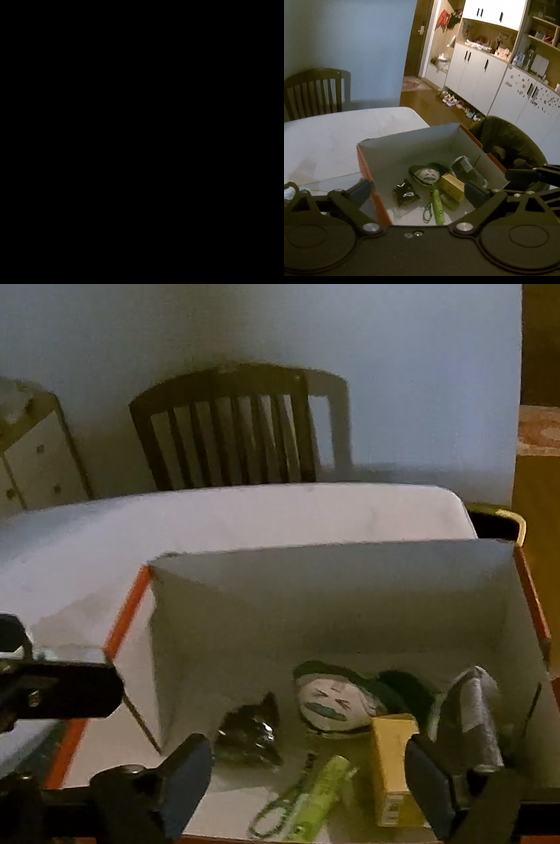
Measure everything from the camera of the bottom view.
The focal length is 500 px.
Query: Kindly provide the distance between the dark crinkled packet seen at 251,731 and the wooden chair seen at 241,426.
A. 99 centimeters
B. 207 centimeters
Result: A.
Query: Tell me how wide the dark crinkled packet seen at 251,731 is.
A. 1 centimeter
B. 2 centimeters
C. 4 centimeters
Result: C.
Query: How far off is the dark crinkled packet seen at 251,731 from whoever took this picture?
A. 34 centimeters
B. 61 centimeters
Result: A.
Query: Tell me the distance from the viewpoint to the wooden chair seen at 241,426.
A. 115 centimeters
B. 217 centimeters
Result: A.
